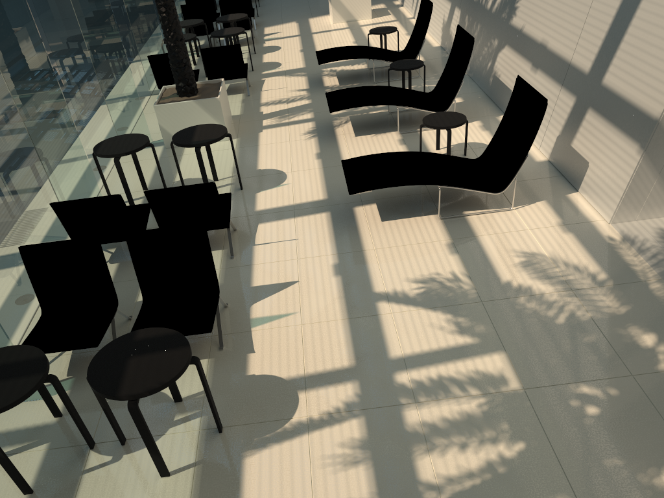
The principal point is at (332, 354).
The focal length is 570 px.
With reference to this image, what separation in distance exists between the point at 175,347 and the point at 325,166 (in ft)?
15.5

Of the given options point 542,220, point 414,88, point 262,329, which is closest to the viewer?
point 262,329

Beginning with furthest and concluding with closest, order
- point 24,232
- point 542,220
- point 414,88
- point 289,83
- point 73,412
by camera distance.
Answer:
point 289,83 → point 414,88 → point 542,220 → point 24,232 → point 73,412

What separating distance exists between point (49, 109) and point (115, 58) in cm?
284

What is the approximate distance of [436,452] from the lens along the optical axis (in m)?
3.89

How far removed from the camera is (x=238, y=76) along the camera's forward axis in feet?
33.9

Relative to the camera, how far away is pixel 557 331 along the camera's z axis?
15.5ft

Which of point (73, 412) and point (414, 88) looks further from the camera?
point (414, 88)

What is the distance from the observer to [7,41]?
545 centimetres

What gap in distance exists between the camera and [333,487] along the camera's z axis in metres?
3.75

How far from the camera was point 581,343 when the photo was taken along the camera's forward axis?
457 cm

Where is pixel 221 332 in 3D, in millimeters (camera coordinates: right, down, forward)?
(-975, -187, 4988)

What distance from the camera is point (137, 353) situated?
3.80 metres

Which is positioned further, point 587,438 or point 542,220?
point 542,220

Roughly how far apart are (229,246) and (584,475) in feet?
13.7

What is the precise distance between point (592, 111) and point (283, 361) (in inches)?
179

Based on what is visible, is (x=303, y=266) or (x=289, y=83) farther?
(x=289, y=83)

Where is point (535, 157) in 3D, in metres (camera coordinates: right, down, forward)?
(2.61, -2.52, 7.27)

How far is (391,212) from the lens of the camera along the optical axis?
654cm

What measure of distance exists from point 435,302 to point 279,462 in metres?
2.17

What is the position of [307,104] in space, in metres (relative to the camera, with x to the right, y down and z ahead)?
(-0.43, -4.31, 9.76)

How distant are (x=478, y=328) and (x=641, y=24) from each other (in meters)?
3.53

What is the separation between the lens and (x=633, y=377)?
13.9ft
